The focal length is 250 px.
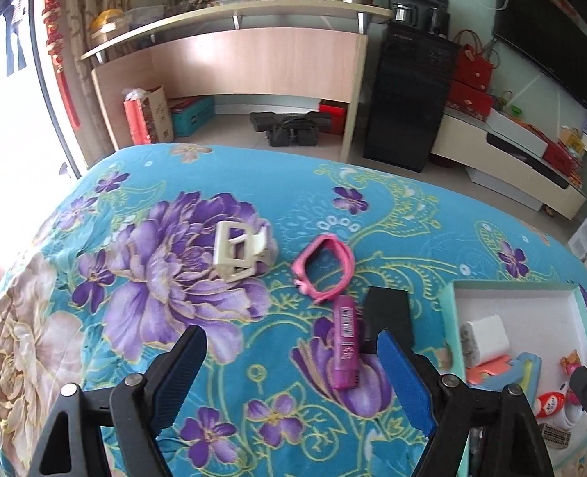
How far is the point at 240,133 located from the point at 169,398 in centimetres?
143.4

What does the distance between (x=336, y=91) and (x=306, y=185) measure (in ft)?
3.597

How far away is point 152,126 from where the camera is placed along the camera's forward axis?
1.072 metres

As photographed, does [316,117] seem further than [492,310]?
Yes

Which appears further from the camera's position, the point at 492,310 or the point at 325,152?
the point at 325,152

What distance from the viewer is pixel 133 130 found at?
1.062 m

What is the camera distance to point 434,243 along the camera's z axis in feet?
0.843

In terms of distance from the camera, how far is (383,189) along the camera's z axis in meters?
0.308

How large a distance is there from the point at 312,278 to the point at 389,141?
109.8 centimetres

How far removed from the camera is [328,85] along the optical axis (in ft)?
3.648

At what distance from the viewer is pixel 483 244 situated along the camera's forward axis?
260 millimetres

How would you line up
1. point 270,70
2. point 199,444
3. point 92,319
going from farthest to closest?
point 270,70
point 92,319
point 199,444

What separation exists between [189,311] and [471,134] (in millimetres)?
1338

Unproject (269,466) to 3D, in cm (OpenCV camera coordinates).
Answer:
(-1.7, 15.8, 12.1)

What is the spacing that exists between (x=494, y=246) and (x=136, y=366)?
42.4cm

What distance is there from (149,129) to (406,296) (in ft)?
4.449

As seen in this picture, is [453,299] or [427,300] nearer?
[453,299]

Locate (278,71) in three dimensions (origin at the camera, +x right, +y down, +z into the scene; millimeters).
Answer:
(-72, -872, 1103)

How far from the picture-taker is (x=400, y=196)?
302 millimetres

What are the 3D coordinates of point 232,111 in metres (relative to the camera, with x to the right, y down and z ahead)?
(-0.403, -0.862, 1.510)

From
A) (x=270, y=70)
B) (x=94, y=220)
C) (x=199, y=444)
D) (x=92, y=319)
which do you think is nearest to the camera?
(x=199, y=444)

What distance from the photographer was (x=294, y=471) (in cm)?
11.9

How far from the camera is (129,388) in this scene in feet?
0.187
